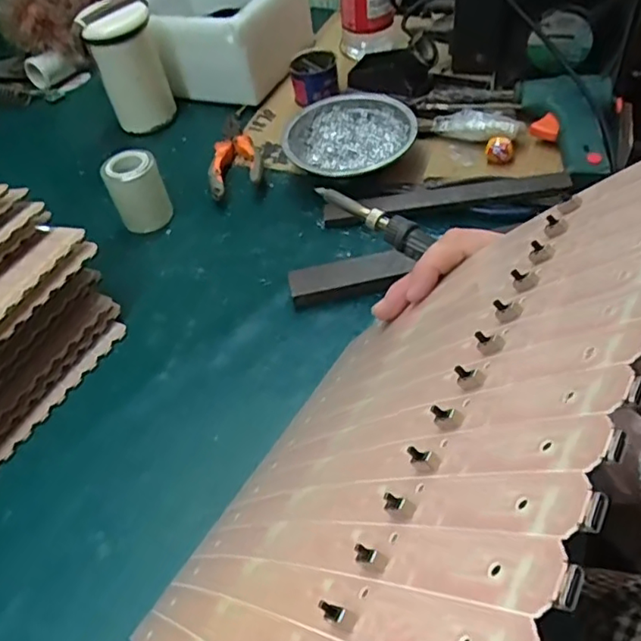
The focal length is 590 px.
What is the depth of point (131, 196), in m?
0.540
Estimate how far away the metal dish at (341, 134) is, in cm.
57.8
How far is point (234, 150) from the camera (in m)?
0.607
